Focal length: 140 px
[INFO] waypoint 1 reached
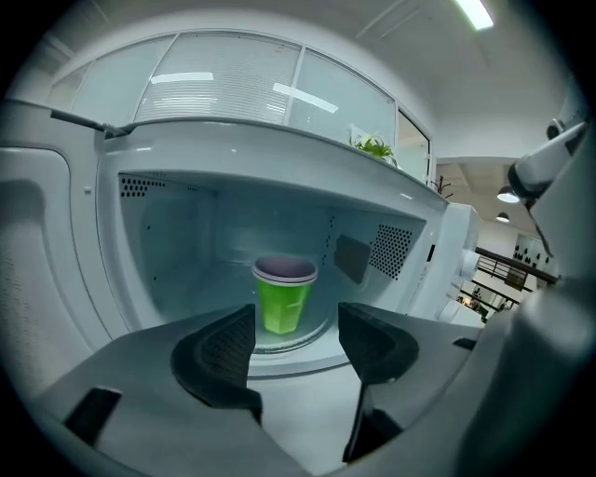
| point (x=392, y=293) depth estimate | 6.6 inches |
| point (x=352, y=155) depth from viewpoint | 3.1 inches |
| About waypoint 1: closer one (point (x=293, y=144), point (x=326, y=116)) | point (x=293, y=144) |
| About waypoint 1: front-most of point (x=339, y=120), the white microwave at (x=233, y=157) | the white microwave at (x=233, y=157) |
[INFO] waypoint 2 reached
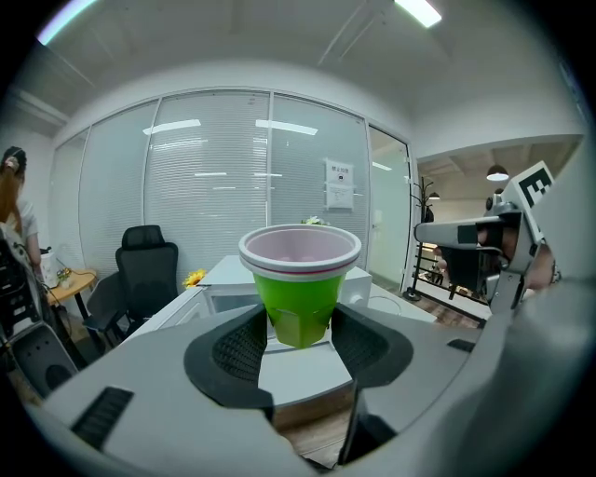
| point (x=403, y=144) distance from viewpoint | 65.2 inches |
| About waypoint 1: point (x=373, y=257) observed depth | 8.4 inches |
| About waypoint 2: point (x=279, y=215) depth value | 47.7 inches |
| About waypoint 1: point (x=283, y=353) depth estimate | 5.7 inches |
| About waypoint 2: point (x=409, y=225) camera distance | 71.3 inches |
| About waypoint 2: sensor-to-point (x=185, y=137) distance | 34.6 inches |
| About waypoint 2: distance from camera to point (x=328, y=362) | 12.8 inches |
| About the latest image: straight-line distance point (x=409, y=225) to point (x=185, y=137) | 114.8 inches |
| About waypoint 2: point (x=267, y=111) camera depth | 41.5 inches |
